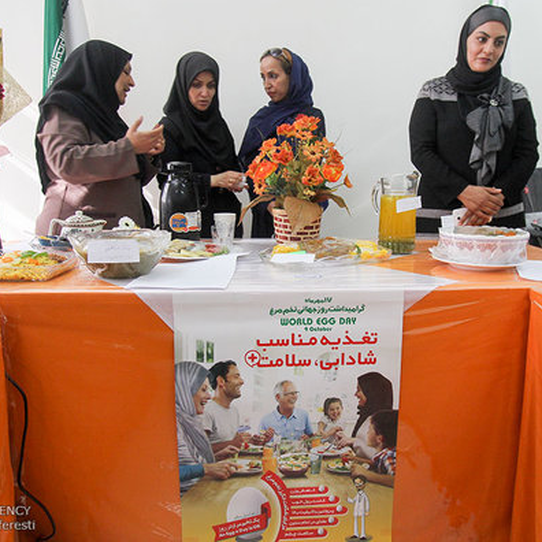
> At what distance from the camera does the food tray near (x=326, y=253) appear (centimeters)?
161.9 centimeters
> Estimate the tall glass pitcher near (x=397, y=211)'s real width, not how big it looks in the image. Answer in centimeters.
13.1 centimeters
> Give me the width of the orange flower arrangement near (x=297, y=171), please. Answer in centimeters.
30.6 centimeters
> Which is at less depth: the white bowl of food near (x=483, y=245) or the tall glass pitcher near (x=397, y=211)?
the white bowl of food
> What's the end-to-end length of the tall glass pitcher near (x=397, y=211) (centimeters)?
26.2 centimeters
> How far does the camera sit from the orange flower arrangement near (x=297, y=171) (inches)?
64.4 inches
